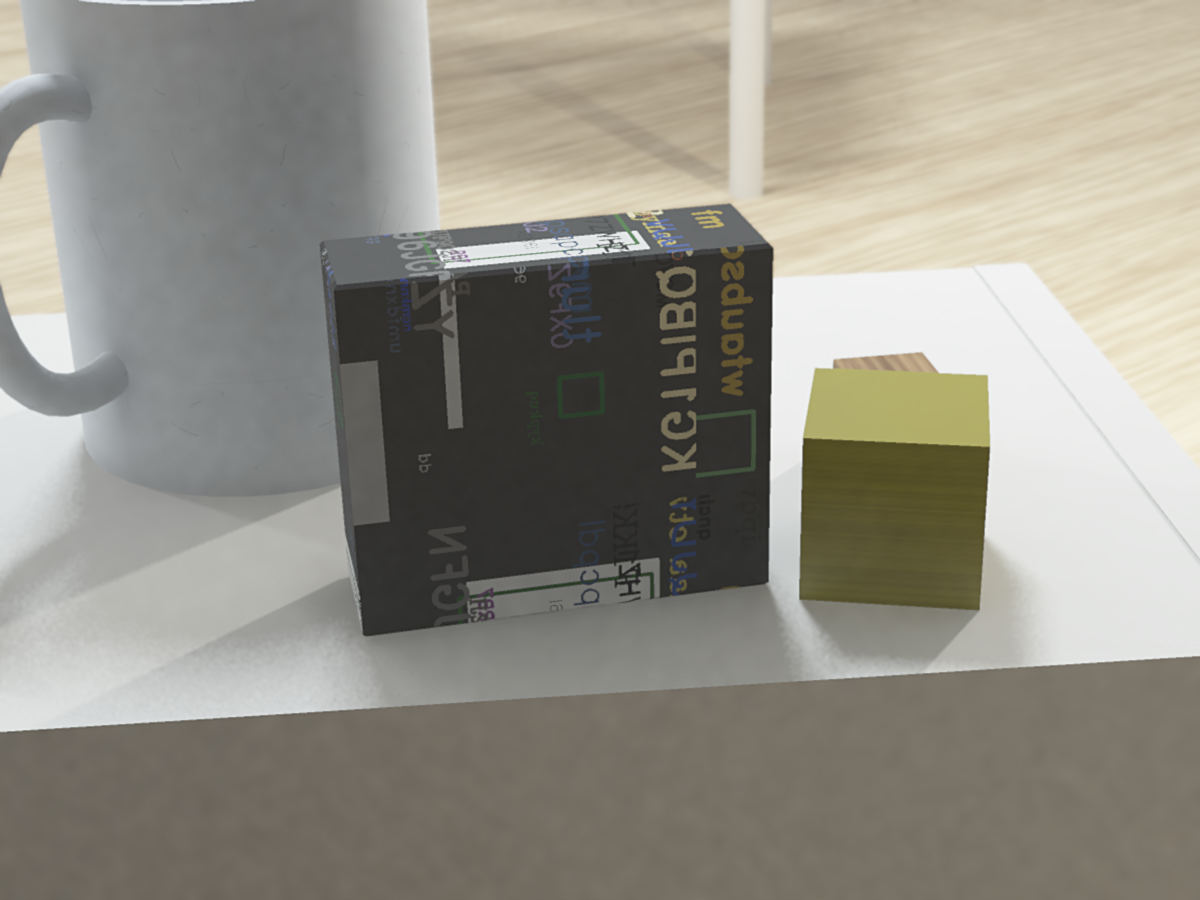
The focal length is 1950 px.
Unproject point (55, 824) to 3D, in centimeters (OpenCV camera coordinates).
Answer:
(-10.4, 7.2, 37.4)

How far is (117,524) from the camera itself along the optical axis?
44.2 centimetres

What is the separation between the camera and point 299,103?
420mm

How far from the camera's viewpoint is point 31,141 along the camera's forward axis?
186.9cm

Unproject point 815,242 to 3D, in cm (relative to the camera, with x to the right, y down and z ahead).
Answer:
(17.1, -16.4, 154.6)

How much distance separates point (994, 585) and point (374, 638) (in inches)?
5.07

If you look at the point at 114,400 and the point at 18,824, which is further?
the point at 114,400

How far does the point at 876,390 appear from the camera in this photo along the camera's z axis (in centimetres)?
40.8

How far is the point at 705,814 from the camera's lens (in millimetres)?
385

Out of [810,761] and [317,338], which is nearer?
[810,761]

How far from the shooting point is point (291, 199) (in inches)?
16.81

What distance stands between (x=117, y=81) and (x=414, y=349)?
0.101 m

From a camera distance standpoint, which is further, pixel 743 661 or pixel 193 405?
pixel 193 405

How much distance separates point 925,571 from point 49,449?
0.220 metres

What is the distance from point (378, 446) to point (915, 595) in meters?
0.114

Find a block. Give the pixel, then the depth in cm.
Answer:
(894,488), 38.9 cm

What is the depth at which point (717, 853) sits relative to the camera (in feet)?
1.278

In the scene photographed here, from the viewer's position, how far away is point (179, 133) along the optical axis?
0.417m
